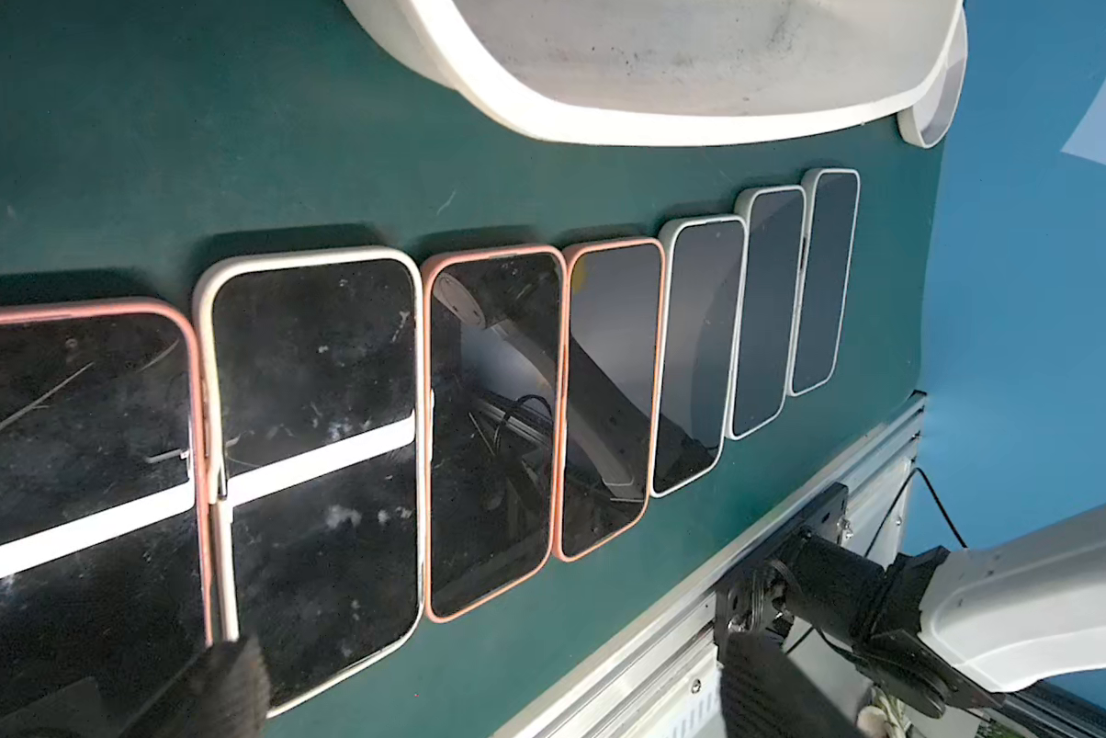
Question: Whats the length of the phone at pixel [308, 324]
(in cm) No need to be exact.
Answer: 15 cm.

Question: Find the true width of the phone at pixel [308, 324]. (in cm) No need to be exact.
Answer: 7 cm.

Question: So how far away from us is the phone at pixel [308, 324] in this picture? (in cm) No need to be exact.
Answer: 20 cm.

